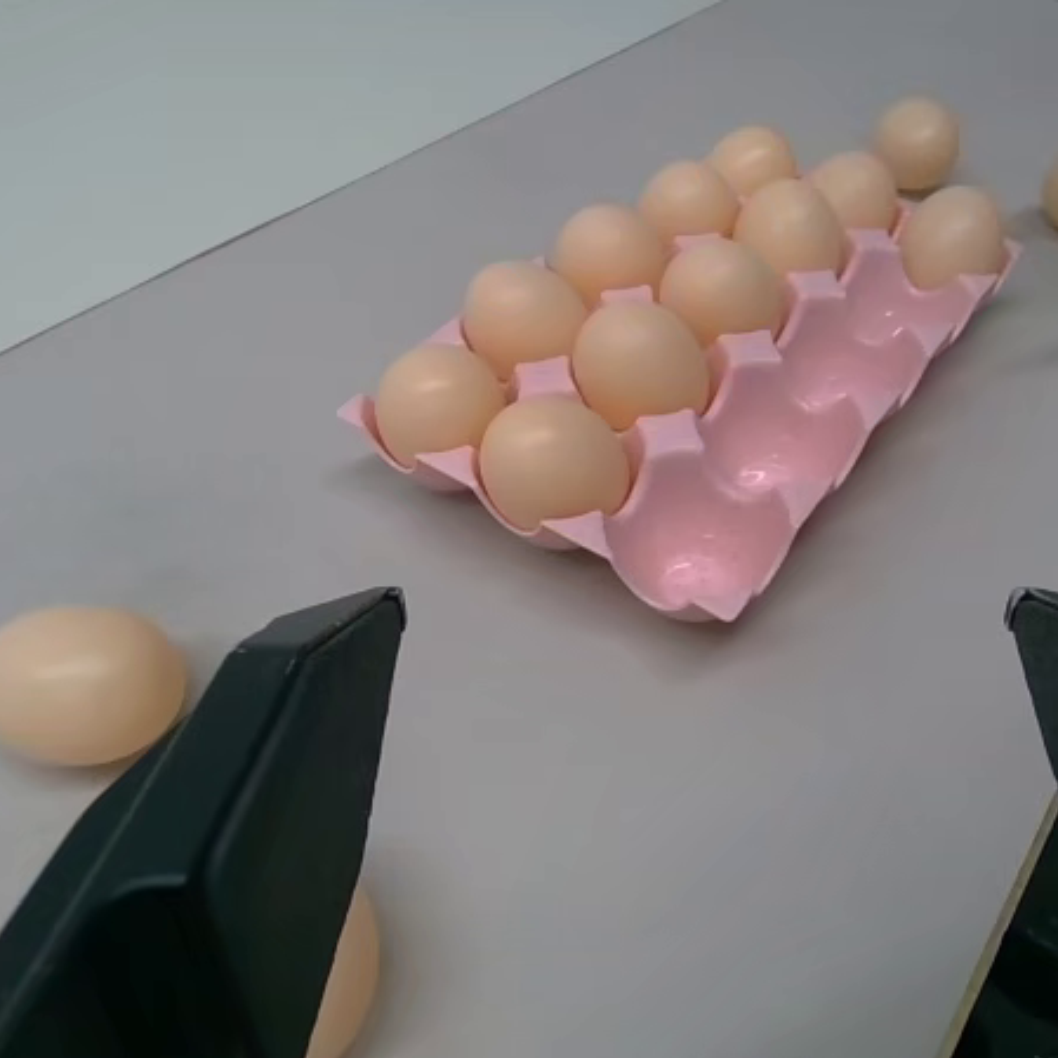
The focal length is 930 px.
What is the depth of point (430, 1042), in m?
0.18
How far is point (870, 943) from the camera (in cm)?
19.7
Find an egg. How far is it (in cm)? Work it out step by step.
Location: (71, 684)
Edges: (76, 606), (76, 764)
Span in the image = 764 - 606 = 158 px
Physical span ~ 3.7 cm
Depth = focal length * physical span / span in the image = 930 * 3.7 / 158 = 21.8 cm
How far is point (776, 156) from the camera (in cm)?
36.4
